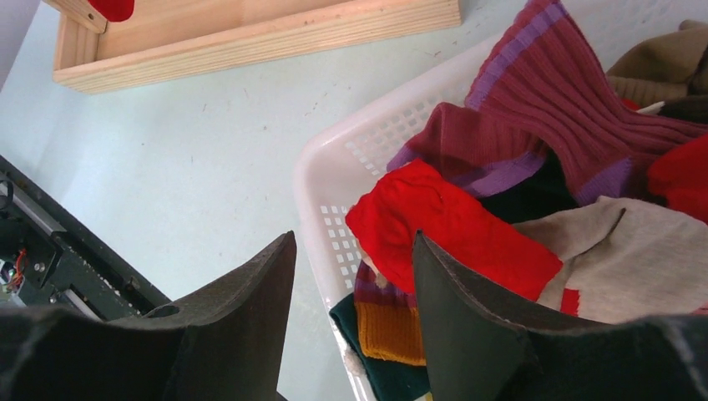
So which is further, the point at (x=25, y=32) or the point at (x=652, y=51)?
Of the two, the point at (x=25, y=32) and the point at (x=652, y=51), the farther is the point at (x=25, y=32).
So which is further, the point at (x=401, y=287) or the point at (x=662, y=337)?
Of the two, the point at (x=401, y=287) and the point at (x=662, y=337), the farther is the point at (x=401, y=287).
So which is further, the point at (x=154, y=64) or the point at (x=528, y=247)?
Of the two, the point at (x=154, y=64) and the point at (x=528, y=247), the farther is the point at (x=154, y=64).
